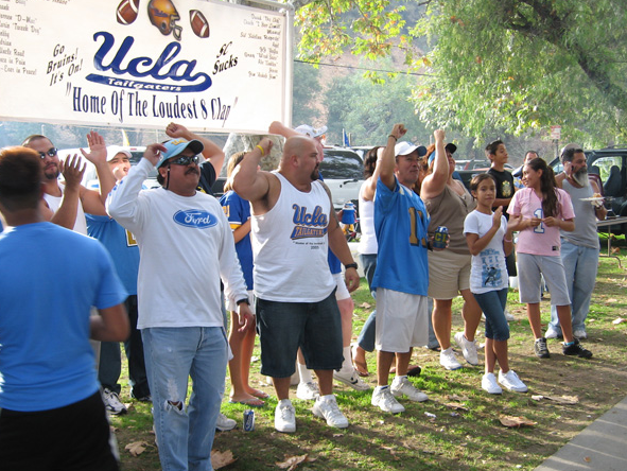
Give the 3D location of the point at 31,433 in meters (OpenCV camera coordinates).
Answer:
(-1.00, 0.70, 2.58)

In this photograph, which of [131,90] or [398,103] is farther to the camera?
[398,103]

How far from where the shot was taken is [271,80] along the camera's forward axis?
5912 mm

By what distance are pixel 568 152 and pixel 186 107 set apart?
464cm

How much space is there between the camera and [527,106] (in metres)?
21.5

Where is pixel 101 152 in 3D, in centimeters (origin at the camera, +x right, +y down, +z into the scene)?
(-119, -47, 412)

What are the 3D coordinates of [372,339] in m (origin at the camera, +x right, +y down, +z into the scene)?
(0.53, 0.94, 6.48)

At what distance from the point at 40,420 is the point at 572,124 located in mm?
21427

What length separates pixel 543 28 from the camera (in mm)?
19891

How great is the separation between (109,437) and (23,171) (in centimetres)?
104

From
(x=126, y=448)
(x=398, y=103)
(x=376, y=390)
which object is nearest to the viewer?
(x=126, y=448)

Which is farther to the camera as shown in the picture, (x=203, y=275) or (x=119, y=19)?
(x=119, y=19)

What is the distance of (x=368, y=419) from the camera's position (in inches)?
209

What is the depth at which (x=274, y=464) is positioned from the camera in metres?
4.50

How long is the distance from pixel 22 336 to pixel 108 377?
2.92 m

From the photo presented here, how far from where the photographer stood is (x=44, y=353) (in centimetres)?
263

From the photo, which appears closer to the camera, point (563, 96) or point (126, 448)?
point (126, 448)

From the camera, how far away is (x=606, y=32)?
18.9 metres

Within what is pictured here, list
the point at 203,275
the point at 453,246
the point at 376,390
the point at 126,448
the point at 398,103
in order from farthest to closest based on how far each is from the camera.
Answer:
1. the point at 398,103
2. the point at 453,246
3. the point at 376,390
4. the point at 126,448
5. the point at 203,275

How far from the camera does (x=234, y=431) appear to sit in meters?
5.09

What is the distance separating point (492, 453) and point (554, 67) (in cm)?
1692

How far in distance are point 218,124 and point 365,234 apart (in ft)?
6.18

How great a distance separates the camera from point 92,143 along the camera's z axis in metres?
4.11
